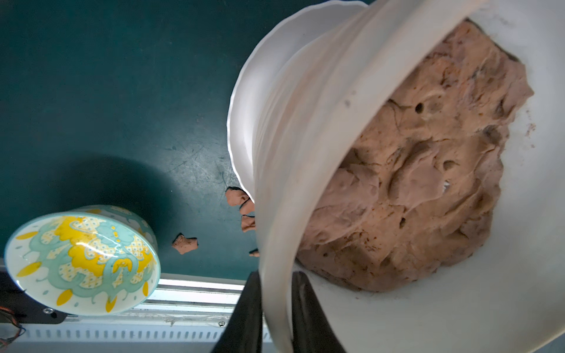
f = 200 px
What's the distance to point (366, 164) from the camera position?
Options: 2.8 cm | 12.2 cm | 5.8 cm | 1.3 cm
12.2 cm
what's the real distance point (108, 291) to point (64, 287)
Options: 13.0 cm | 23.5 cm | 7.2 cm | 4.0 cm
4.0 cm
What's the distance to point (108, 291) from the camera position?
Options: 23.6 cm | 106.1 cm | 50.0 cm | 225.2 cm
23.6 cm
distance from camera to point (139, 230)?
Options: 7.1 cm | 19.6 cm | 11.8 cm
19.6 cm
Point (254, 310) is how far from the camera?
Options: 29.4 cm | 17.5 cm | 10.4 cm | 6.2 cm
6.2 cm
